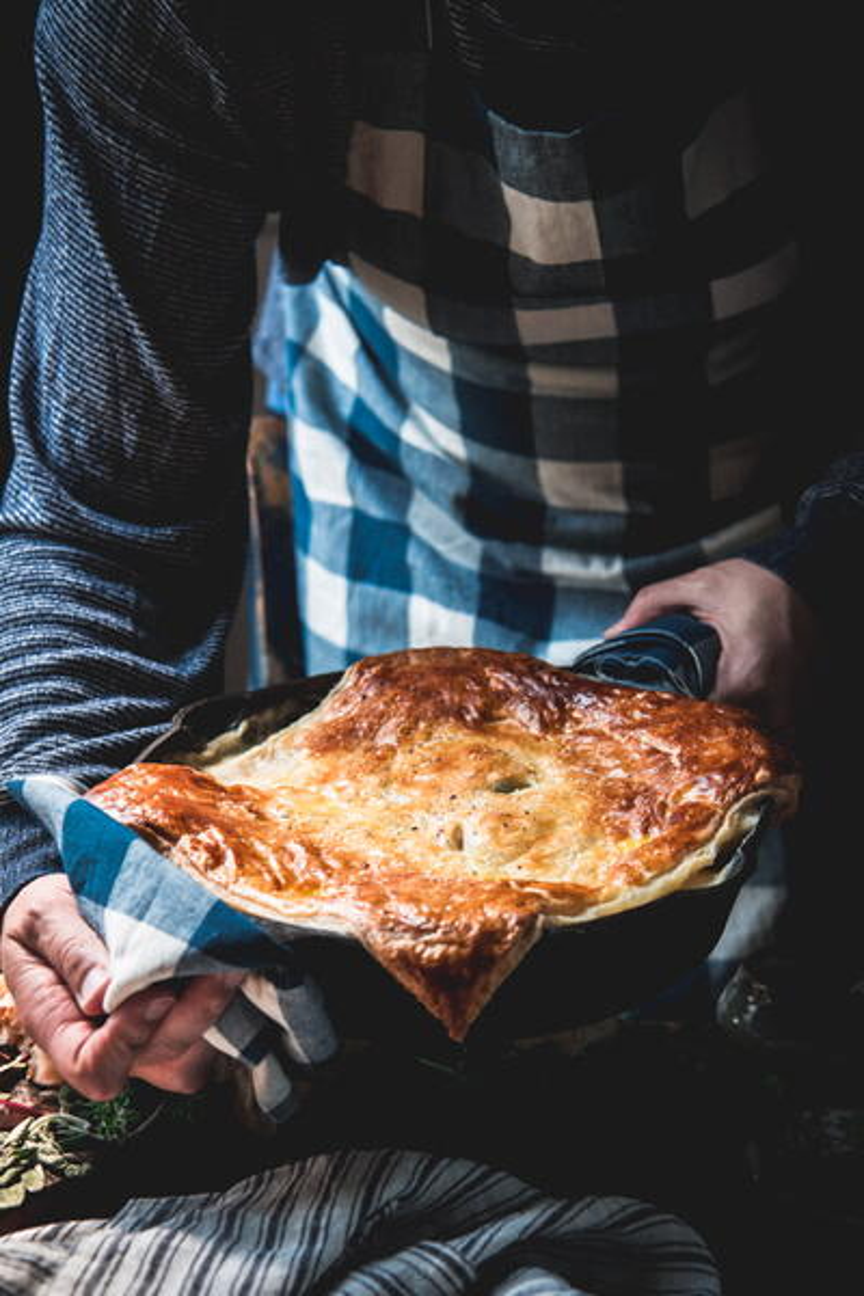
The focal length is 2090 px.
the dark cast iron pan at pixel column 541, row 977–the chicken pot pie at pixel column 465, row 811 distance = 105 millimeters
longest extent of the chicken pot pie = 288 millimeters
